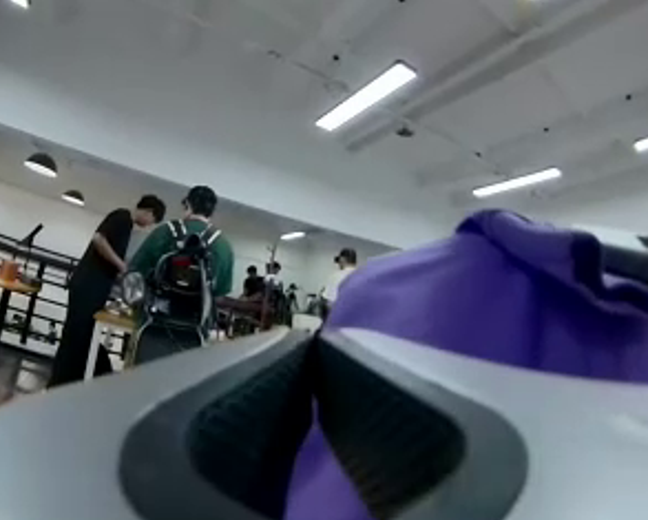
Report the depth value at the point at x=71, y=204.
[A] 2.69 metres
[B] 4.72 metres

B

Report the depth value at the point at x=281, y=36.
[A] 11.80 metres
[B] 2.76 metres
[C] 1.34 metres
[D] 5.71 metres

B

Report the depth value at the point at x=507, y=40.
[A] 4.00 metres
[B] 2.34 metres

B

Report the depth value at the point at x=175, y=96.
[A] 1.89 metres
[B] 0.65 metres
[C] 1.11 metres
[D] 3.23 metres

D

